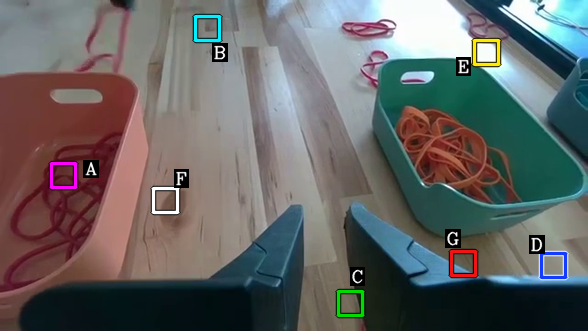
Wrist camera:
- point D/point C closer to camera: Point C
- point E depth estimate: 0.414 m
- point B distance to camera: 0.385 m
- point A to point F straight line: 0.078 m
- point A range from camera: 0.218 m
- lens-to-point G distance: 0.210 m
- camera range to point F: 0.220 m
